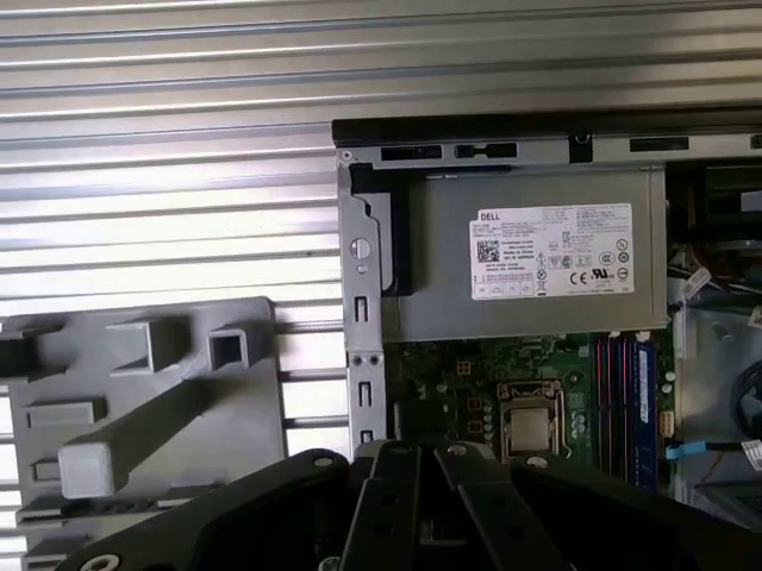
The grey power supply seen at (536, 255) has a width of 76mm.
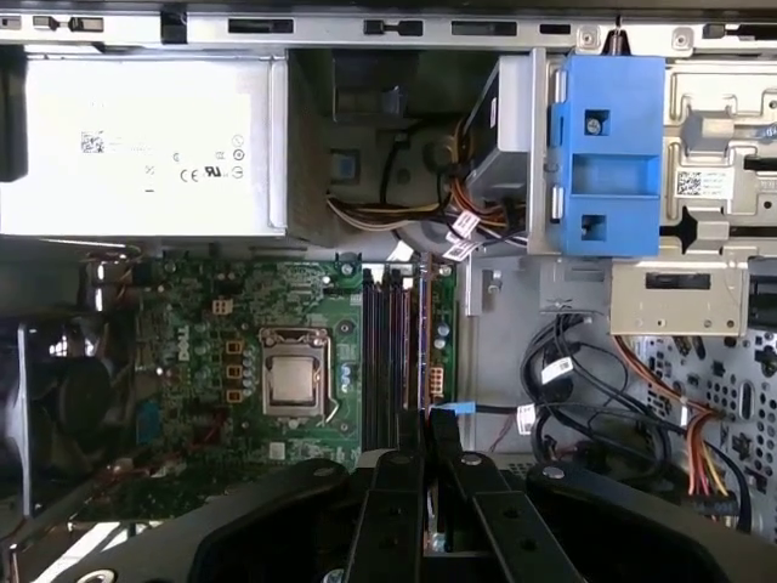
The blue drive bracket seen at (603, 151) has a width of 45mm.
